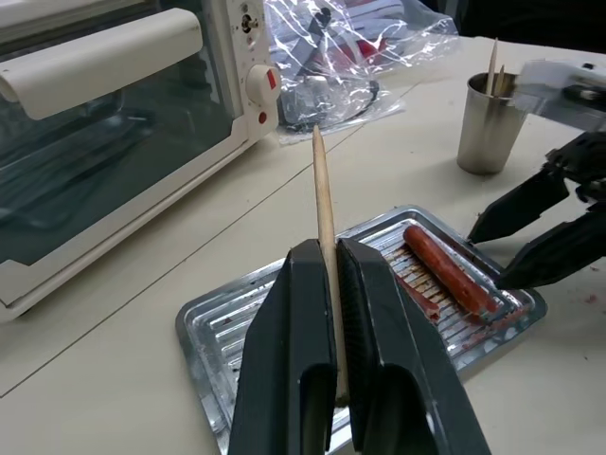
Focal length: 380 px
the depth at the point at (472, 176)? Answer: 38.9 centimeters
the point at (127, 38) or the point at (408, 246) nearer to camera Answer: the point at (127, 38)
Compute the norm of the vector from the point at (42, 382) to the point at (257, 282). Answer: 16.7 centimeters
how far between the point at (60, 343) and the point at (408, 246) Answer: 28.6 centimeters
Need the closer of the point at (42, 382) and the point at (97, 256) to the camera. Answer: the point at (42, 382)
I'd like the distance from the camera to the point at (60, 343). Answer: 28.3 centimeters
